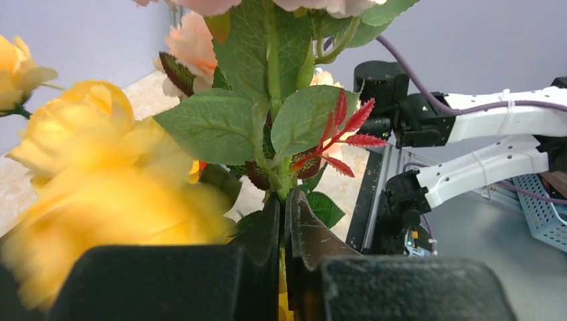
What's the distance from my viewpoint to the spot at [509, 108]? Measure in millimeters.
408
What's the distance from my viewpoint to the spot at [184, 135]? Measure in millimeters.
110
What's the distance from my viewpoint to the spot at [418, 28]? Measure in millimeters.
659
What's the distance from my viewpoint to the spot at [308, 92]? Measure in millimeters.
107
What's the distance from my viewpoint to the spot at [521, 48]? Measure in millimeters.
610
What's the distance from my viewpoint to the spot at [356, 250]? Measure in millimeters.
605
